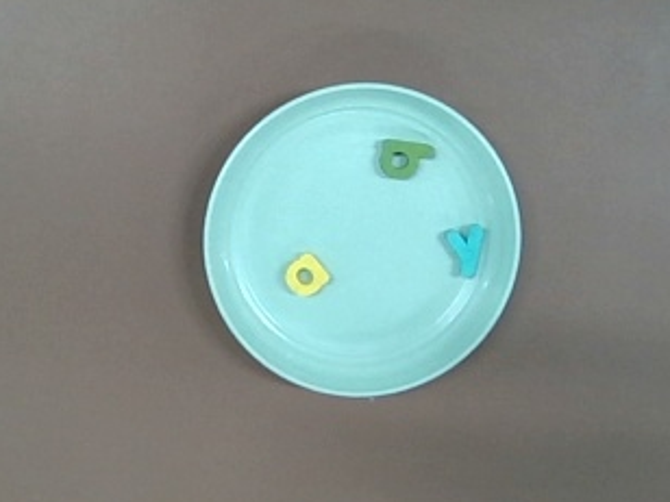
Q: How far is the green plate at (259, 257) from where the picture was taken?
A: 54.6 cm
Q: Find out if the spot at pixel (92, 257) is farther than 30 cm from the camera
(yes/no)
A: Yes
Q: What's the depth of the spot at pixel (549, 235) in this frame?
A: 56.9 cm
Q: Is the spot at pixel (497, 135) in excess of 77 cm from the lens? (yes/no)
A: No
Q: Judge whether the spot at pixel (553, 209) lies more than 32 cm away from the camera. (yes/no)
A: Yes
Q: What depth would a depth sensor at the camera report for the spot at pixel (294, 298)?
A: 55.3 cm
